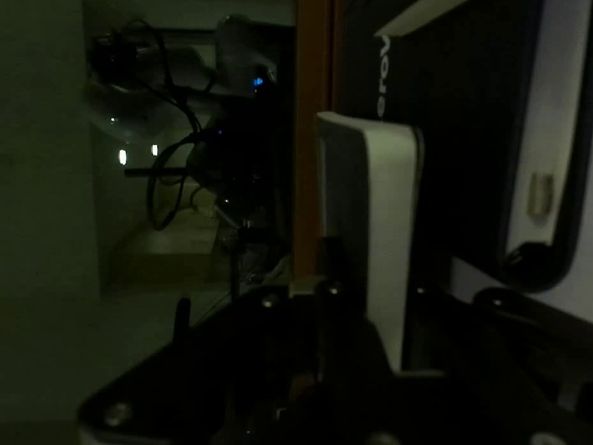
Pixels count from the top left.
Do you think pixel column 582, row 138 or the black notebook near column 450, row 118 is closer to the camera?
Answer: Pixel column 582, row 138
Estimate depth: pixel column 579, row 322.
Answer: 5 inches
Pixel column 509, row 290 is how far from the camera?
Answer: 5 inches
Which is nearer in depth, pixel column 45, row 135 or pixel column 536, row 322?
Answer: Pixel column 536, row 322
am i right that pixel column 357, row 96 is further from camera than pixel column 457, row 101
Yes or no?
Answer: Yes
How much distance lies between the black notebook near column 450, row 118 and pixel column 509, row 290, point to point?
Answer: 2 inches
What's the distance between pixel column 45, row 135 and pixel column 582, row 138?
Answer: 169 inches
